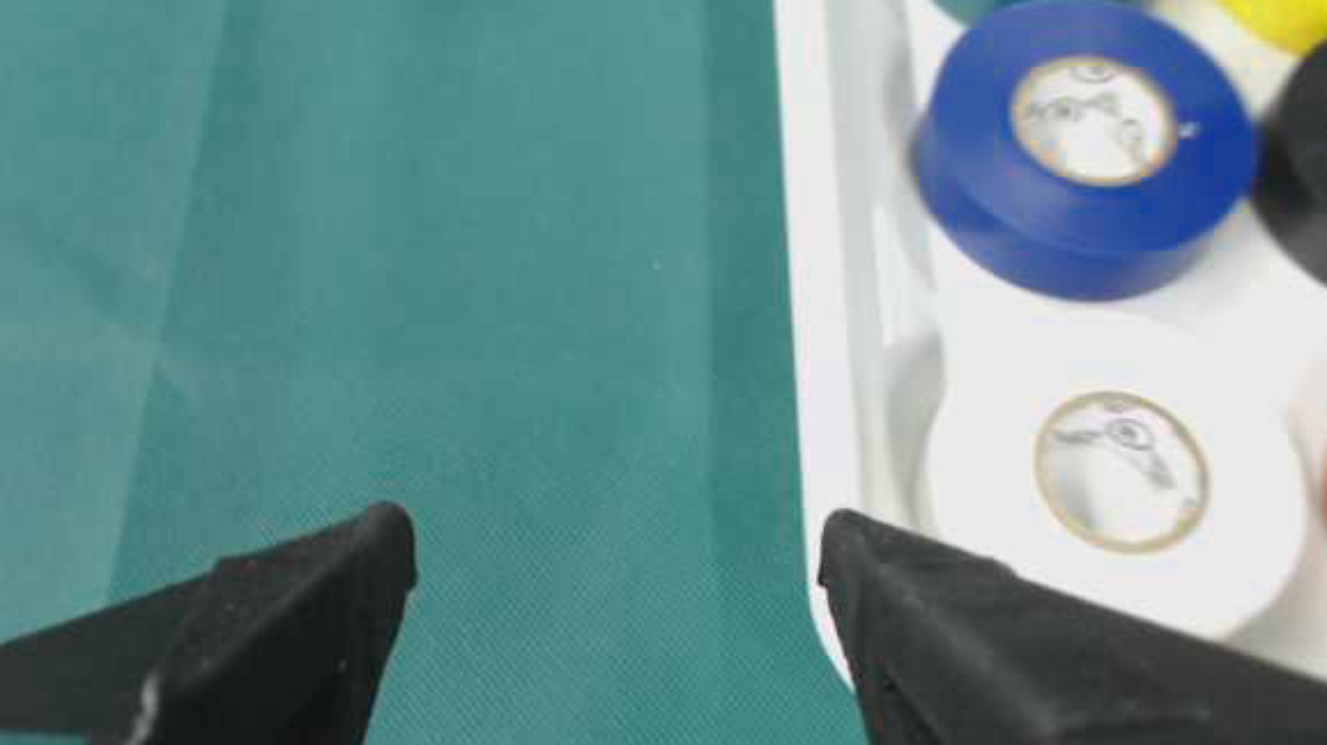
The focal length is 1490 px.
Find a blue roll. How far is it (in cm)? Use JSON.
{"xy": [1084, 148], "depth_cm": 36.5}
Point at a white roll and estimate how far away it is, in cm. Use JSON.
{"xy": [1105, 458], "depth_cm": 32.4}
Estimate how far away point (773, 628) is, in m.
0.307
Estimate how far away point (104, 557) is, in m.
0.302
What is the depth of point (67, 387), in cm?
31.9
